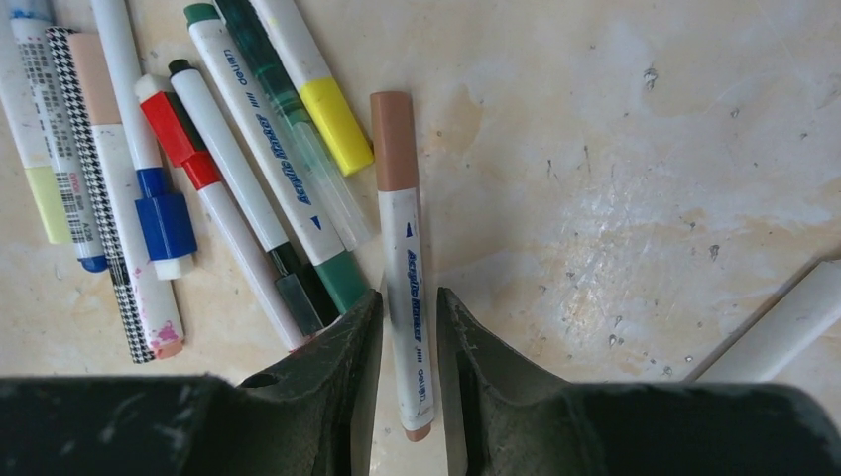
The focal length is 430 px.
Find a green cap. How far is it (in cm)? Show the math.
Pixel: (342, 280)
Endpoints: (327, 290), (359, 272)
Size in pixels = √((359 − 327)² + (290 − 272)²) = 37 px
Real size ≈ 1.3 cm
Distance from the camera = focal length × real size / size in pixels = 430 × 1.3 / 37 = 15.1 cm
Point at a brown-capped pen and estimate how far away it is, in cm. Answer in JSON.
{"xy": [402, 248], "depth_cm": 14.3}
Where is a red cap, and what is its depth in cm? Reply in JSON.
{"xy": [171, 129], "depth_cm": 14.5}
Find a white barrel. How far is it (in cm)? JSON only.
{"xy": [783, 327], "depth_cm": 12.6}
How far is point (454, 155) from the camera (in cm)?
14.0
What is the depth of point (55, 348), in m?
0.195
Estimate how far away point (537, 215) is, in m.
0.139
